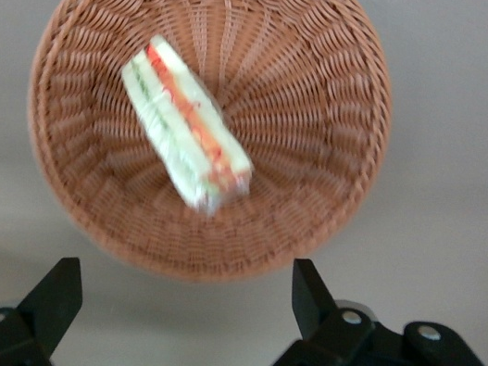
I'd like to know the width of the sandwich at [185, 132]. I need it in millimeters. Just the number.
53
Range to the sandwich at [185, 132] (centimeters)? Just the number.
24.5
